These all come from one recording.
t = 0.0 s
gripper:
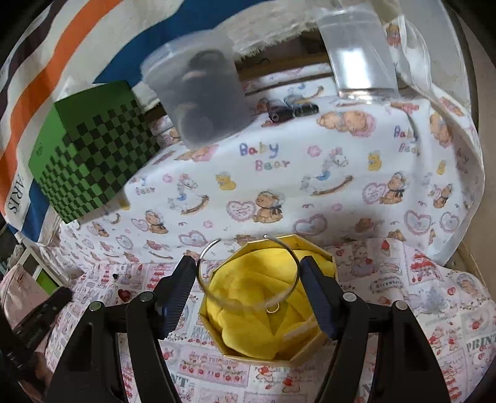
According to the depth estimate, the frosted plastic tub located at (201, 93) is 14.1 centimetres from the camera.
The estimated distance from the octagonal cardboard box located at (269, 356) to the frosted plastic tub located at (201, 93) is 21.5 centimetres.
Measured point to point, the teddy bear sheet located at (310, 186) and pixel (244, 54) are 17.0 centimetres apart.
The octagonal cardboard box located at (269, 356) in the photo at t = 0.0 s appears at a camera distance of 10.3 centimetres.
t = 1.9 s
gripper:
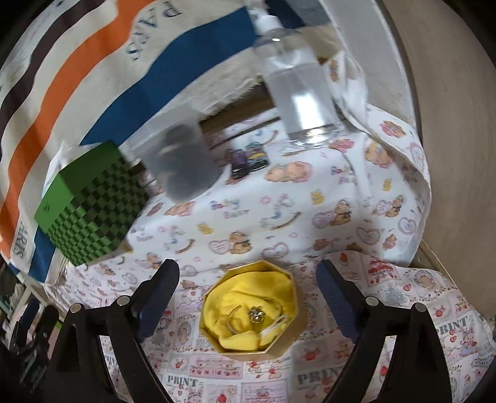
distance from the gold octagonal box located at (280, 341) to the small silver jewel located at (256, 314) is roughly 5.9 centimetres
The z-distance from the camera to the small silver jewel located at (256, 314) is 20.6 centimetres.
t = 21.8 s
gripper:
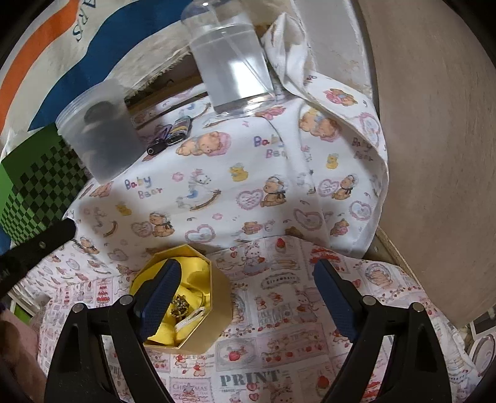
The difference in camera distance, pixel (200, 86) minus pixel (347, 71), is 6.6 centimetres.
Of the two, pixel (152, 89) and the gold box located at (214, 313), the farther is pixel (152, 89).
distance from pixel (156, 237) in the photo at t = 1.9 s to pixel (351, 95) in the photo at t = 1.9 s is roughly 29.8 centimetres
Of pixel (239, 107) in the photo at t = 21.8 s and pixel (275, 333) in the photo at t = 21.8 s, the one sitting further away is pixel (239, 107) in the photo at t = 21.8 s.
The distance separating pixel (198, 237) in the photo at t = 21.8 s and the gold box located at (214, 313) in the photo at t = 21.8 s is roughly 10.0 centimetres.
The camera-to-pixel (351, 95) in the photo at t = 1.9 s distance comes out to 16.4 centimetres.
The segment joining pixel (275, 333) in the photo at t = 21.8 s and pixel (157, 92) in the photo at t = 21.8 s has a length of 37.6 centimetres.
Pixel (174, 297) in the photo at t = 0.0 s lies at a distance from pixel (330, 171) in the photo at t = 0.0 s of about 14.4 centimetres.
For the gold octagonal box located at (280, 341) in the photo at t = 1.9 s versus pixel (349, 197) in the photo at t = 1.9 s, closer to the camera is the gold octagonal box located at (280, 341) in the photo at t = 1.9 s.
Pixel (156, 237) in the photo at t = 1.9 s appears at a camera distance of 22.9 centimetres.
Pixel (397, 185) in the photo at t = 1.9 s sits 19.3 centimetres from the camera.
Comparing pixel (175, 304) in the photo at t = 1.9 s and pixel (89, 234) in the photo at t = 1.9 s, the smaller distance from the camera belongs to pixel (89, 234) in the photo at t = 1.9 s.
